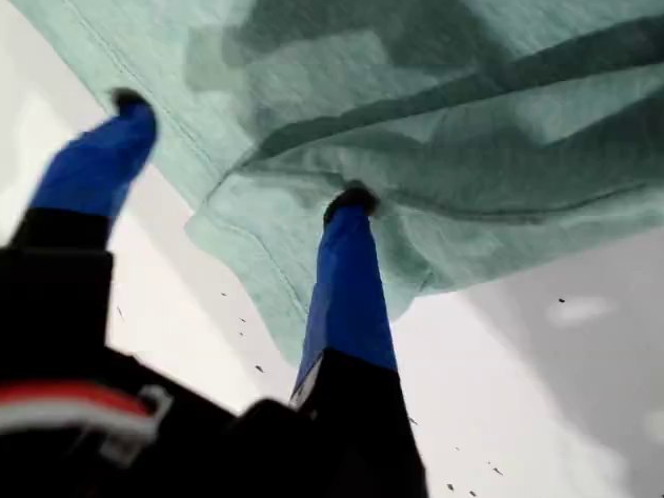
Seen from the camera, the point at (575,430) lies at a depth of 7.3 inches.
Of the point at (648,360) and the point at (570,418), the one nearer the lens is the point at (648,360).
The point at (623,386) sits 6.6 inches from the camera.
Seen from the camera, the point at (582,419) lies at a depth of 7.2 inches.
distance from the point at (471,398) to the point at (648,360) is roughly 2.6 inches
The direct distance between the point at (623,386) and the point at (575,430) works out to 1.1 inches.
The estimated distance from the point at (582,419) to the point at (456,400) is 1.8 inches.
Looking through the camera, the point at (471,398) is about 8.0 inches away.
